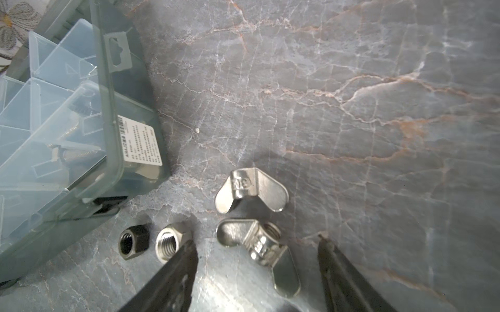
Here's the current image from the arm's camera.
1. I need the silver wing nut at (261, 244) at the black nut at (133, 242). Do I move it left or right in the picture?
left
2. Would a 7.6 cm forward shift leave the gripper's fingertips short of the black nut at (133, 242)? (Y/N)
N
